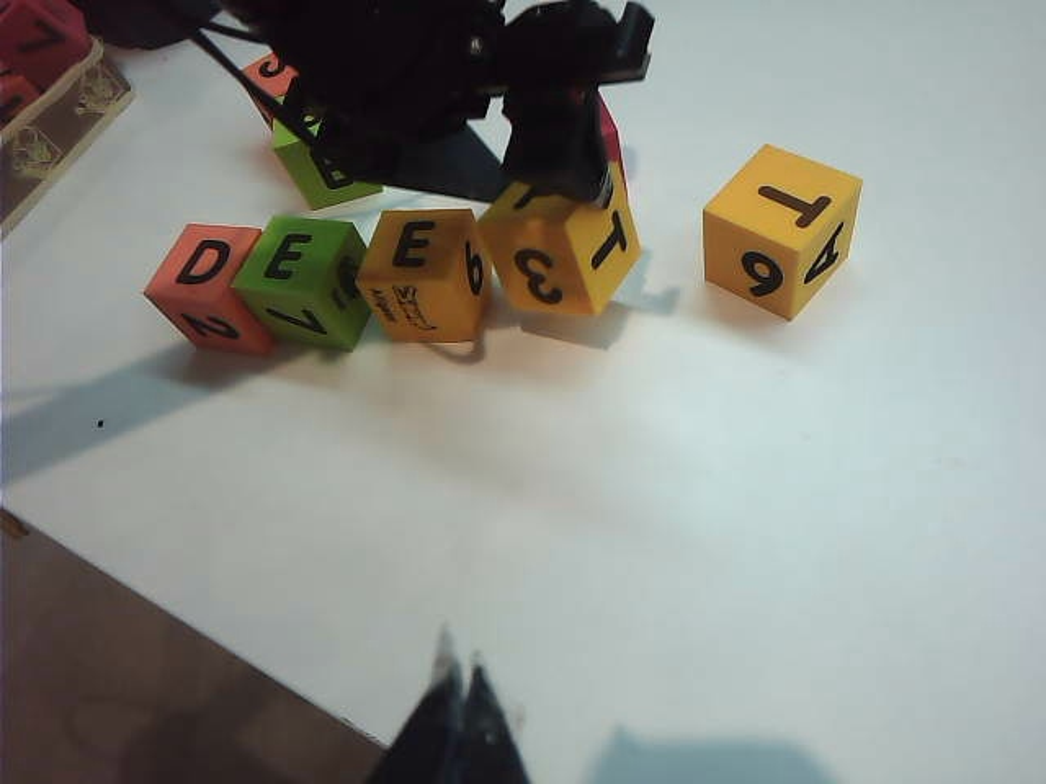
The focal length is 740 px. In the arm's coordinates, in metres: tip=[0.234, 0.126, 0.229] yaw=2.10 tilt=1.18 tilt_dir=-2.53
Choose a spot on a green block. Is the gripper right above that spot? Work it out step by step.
Green block: pixel (296, 281)
Where the gripper would land: below the image
Offset right in the image ~ -0.149 m
Offset up in the image ~ 0.233 m
Image right, in the arm's axes = (cos(yaw), sin(yaw)) = (cos(2.10), sin(2.10)) = (-0.505, 0.863)
Image up, in the arm's axes = (-sin(yaw), cos(yaw)) = (-0.863, -0.505)
Move = offset right * image right + offset up * image up = -0.149 * (-0.505, 0.863) + 0.233 * (-0.863, -0.505) = (-0.126, -0.246) m
New position = tip + move = (0.234, 0.126) + (-0.126, -0.246) = (0.108, -0.120) m
Length of the move = sqrt((-0.126)**2 + (-0.246)**2) = 0.276 m
Lined up (within 0.02 m)? 0.276 >= 0.02, so no
